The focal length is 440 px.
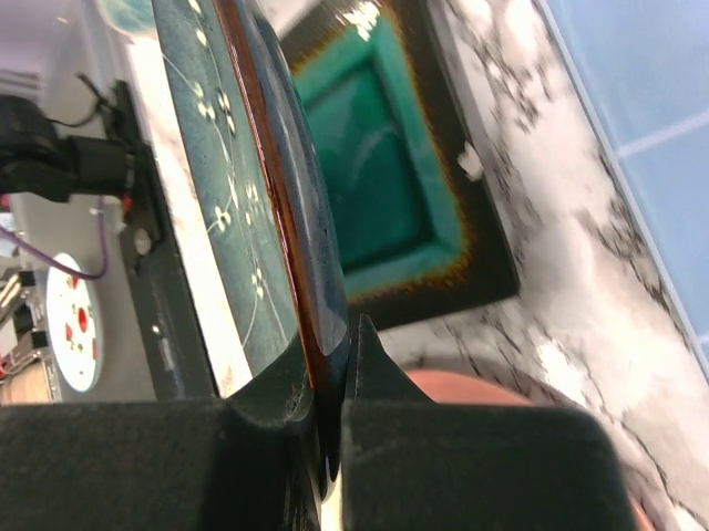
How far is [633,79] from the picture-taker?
0.18 metres

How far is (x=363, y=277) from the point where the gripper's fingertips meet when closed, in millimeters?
129

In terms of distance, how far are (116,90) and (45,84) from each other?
0.29 m

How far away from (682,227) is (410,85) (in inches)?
5.80

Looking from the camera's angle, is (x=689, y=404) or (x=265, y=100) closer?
(x=265, y=100)

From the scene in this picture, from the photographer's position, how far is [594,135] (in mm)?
197

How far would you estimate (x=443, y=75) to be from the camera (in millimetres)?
218

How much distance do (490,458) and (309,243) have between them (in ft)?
0.21

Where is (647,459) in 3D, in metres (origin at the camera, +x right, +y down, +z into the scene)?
(0.132, 0.087, 0.195)

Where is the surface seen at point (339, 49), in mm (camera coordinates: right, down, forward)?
(-11, -137, 271)

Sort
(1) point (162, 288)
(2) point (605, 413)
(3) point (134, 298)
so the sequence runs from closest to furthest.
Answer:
(2) point (605, 413) < (1) point (162, 288) < (3) point (134, 298)

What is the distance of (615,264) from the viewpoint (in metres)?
0.20

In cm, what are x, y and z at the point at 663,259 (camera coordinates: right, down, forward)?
(12.8, -0.3, 18.0)

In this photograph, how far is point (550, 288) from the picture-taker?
217 millimetres

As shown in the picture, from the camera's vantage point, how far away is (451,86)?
21.6cm

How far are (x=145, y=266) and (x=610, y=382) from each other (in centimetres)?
46.9

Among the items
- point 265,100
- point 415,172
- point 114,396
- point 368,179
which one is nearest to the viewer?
point 265,100

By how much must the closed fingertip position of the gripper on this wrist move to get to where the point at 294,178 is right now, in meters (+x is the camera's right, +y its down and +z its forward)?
(-0.007, -0.037, -0.062)

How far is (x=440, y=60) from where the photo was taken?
0.22 m

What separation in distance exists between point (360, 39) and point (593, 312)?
201mm

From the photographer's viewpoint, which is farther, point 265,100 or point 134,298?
point 134,298

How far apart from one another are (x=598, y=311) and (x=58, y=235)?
76.7 cm

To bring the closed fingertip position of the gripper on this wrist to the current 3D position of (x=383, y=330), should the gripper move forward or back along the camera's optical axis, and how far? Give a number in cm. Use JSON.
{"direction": "forward", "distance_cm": 11.5}

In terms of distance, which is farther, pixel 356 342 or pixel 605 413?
pixel 605 413

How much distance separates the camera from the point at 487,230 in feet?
0.69

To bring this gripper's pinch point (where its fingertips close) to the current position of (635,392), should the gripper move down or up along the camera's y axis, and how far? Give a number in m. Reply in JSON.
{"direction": "down", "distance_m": 0.037}

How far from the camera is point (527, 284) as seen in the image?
0.22 m
